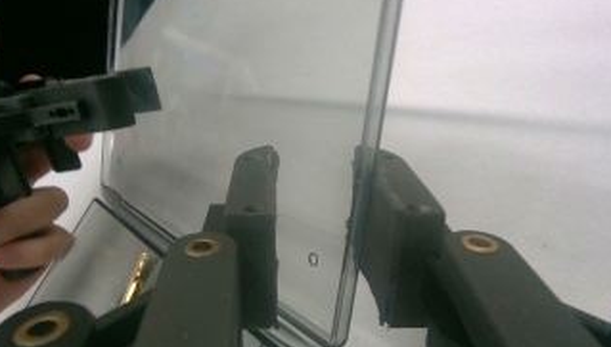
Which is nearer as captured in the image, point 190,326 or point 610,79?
point 190,326

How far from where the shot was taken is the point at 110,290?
234mm

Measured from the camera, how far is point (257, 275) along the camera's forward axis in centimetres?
7.2

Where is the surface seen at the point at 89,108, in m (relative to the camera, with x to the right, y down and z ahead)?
(-0.094, -0.028, 0.176)

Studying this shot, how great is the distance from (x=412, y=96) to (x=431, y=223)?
0.336ft

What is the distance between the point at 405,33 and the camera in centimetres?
19.4

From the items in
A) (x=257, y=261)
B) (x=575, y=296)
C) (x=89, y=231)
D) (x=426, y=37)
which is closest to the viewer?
(x=257, y=261)

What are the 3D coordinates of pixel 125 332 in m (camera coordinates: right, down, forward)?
(-0.026, 0.023, 0.057)

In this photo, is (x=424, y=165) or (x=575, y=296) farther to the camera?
(x=424, y=165)

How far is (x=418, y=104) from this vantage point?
168 mm

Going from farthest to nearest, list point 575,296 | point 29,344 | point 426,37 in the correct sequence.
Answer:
point 426,37
point 575,296
point 29,344

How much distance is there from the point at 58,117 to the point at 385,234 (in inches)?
6.26

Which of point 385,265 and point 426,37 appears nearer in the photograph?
point 385,265

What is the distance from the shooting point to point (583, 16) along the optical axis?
143 mm

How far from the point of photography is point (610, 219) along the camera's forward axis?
0.360 ft

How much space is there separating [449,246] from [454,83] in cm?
10.1

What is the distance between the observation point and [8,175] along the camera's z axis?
18.7 centimetres

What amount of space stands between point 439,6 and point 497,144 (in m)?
0.082

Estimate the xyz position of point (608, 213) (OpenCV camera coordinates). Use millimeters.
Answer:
(78, 11, 111)

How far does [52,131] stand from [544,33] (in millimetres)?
202

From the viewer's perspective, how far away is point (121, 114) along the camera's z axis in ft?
0.595

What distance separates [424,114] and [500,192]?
4.7 centimetres

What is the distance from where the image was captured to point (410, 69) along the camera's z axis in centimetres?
18.1
